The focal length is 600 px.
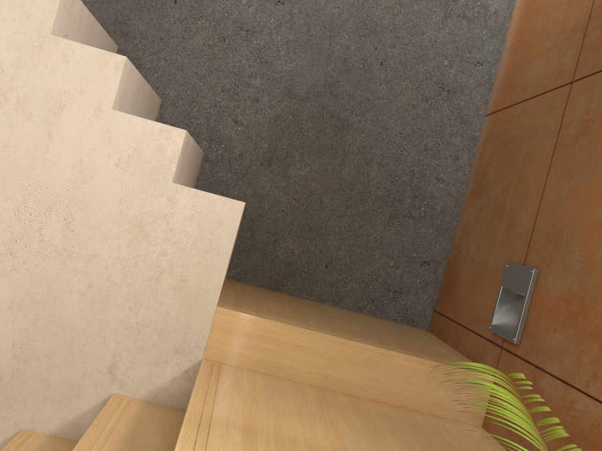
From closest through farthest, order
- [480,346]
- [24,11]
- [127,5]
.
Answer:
[24,11] < [480,346] < [127,5]

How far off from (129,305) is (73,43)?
87 cm

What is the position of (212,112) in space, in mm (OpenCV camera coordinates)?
(-411, -524, 2799)

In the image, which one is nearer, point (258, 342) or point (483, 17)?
point (258, 342)

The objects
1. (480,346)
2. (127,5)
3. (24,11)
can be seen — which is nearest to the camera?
(24,11)

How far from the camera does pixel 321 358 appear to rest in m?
2.06

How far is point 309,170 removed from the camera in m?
2.84

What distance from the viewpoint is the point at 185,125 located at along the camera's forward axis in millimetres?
2791

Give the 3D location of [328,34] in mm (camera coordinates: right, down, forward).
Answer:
(129, -903, 2836)

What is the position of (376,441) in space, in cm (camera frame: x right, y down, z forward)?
(21, 59, 167)

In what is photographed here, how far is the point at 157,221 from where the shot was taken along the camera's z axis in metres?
2.01

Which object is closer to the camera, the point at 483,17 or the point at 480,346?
the point at 480,346

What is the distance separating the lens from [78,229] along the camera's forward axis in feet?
6.51

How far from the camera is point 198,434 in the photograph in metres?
1.38

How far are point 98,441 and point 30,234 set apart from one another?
2.39ft

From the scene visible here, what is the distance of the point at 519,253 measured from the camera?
7.15 feet

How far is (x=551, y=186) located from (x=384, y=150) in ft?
3.11

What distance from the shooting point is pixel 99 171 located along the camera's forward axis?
1.98 meters

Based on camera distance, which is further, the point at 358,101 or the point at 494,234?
the point at 358,101

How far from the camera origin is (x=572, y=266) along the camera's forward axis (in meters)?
1.82

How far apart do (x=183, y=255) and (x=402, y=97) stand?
1.42m

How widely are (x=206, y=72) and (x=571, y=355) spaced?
76.5 inches

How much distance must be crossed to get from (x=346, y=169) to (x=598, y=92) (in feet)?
3.94
